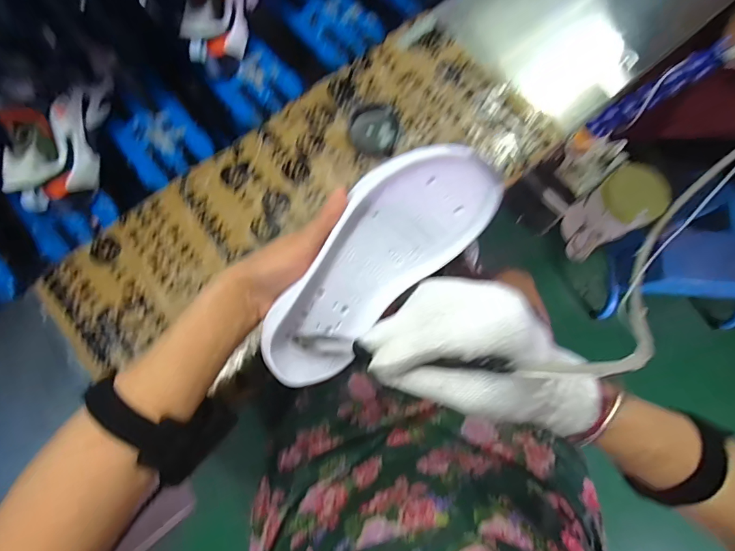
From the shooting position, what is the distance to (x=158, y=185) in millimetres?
491

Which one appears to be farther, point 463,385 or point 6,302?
point 6,302

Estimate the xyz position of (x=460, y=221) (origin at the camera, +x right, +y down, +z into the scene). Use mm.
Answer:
(70, -41, 302)

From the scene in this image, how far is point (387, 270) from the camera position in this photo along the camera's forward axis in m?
0.32

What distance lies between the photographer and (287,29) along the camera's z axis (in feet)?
1.79

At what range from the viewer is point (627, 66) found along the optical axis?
84.5 cm

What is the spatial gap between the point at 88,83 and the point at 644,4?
1.10 metres

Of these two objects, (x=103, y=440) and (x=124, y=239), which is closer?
(x=103, y=440)

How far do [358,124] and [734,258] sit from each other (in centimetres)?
101.3

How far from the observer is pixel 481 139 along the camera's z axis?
0.47 m

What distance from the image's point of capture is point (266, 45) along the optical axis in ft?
1.78

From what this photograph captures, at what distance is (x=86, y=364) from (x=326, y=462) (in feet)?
0.90

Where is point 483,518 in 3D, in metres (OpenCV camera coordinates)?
(0.100, 0.210, 0.344)

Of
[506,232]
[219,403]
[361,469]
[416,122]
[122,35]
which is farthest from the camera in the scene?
[506,232]

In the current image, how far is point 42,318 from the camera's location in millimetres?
425

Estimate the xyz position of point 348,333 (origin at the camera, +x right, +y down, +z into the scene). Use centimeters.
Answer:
(-1.5, 4.8, 33.1)

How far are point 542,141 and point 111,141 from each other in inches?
20.71

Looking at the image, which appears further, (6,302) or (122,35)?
(122,35)

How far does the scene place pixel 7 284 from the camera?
1.520 feet

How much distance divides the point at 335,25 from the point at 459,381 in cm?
50.9

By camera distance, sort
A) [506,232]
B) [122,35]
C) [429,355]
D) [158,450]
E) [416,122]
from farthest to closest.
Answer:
[506,232] > [122,35] > [416,122] > [158,450] > [429,355]

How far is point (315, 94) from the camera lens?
47.8cm

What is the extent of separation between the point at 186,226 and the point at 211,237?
1.22 inches
